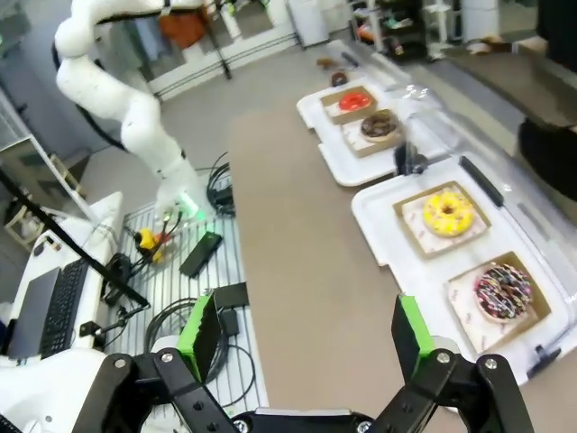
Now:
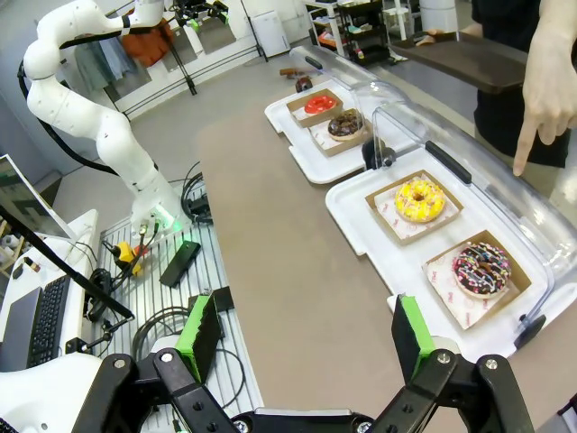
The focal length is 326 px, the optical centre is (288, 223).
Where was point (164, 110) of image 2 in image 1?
[198, 93]
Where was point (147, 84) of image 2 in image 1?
[182, 66]
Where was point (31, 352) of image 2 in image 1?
[45, 331]
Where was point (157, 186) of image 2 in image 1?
[182, 174]
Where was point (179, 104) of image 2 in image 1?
[213, 88]
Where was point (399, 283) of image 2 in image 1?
[419, 299]
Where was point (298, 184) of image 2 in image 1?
[326, 184]
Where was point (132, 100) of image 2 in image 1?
[166, 81]
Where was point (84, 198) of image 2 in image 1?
[112, 176]
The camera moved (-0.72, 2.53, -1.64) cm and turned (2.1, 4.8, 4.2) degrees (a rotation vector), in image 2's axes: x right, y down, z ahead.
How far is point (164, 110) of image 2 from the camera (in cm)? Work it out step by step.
Same point in image 1: (198, 93)
Lens distortion: too large to triangulate
Estimated depth ≈ 371.0 cm
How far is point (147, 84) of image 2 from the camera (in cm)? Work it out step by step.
Same point in image 1: (182, 66)
Lens distortion: too large to triangulate
Estimated depth ≈ 368.1 cm
